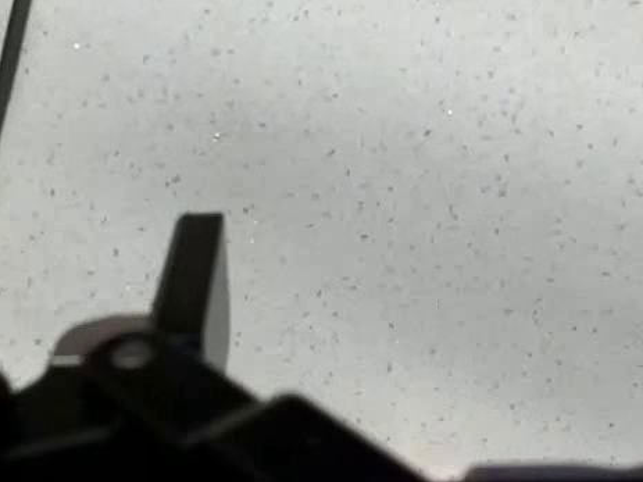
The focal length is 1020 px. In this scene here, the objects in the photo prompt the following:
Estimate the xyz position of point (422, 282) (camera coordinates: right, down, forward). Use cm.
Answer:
(4.3, 1.7, 44.1)

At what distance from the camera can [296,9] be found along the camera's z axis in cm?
39.7

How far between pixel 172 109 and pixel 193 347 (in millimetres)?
294

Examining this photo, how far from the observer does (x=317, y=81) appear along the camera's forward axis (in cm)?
40.8

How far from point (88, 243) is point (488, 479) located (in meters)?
0.347

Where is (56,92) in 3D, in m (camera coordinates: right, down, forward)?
(-0.107, -0.060, 0.405)

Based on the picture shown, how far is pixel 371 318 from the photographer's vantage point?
446mm

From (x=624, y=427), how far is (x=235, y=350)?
0.177 m

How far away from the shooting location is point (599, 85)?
0.413 meters

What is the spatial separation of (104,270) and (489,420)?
0.182 m

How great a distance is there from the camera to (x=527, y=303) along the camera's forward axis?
1.462ft

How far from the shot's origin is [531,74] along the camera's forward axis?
0.411 metres

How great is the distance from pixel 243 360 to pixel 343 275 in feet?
0.192

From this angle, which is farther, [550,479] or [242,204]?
[242,204]

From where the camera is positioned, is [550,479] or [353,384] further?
[353,384]

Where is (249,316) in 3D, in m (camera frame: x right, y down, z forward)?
(-0.031, 0.032, 0.444)

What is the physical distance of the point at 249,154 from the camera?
0.418 meters

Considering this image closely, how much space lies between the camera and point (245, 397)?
10.7cm

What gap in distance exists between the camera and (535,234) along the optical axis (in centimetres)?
43.5

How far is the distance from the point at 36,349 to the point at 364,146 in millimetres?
167
